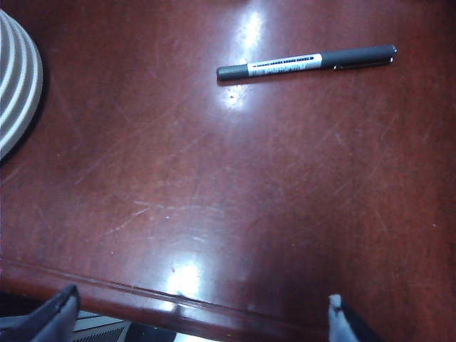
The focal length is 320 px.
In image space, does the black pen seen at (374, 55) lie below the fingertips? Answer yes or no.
no
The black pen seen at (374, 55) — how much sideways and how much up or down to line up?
right: 11.2 cm / up: 3.8 cm
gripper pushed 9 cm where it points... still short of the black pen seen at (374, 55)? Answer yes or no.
yes
